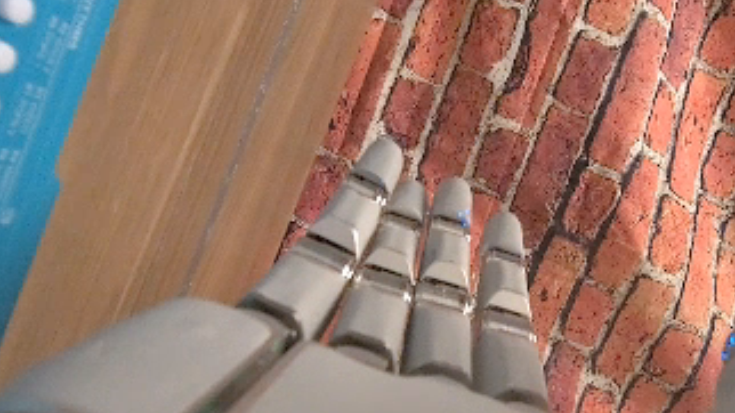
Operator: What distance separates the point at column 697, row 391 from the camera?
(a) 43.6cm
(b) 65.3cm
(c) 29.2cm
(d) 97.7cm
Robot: (b) 65.3cm
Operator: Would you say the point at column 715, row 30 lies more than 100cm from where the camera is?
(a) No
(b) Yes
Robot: (a) No
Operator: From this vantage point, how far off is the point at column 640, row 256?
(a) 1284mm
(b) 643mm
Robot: (b) 643mm
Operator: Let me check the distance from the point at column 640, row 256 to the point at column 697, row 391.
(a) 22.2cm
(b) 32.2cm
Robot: (a) 22.2cm
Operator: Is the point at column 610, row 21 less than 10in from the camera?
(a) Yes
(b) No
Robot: (b) No
